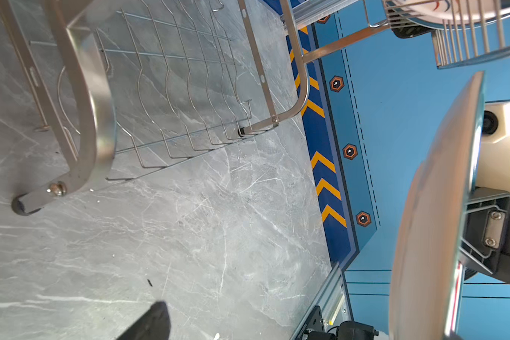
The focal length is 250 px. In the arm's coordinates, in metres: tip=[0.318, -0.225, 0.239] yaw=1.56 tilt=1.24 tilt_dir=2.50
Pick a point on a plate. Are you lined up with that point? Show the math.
Plate: pixel (439, 8)
Where the gripper would land if it went straight down: (29, 303)
Error right in the picture ≈ 0.085 m
Error up in the picture ≈ 0.197 m
Picture right, in the arm's axes = (cos(yaw), sin(yaw)) = (cos(1.56), sin(1.56)) = (0.011, 1.000)
Picture up, in the arm's axes = (-sin(yaw), cos(yaw)) = (-1.000, 0.011)
Move = error right × picture right + error up × picture up = 0.085 × (0.011, 1.000) + 0.197 × (-1.000, 0.011) = (-0.196, 0.087) m
Target = tip + move = (0.318, -0.225) + (-0.196, 0.087) = (0.122, -0.138) m
Length of the move = √((-0.196)² + 0.087²) = 0.214 m
Lined up (within 0.02 m)? 0.214 ≥ 0.02, so no
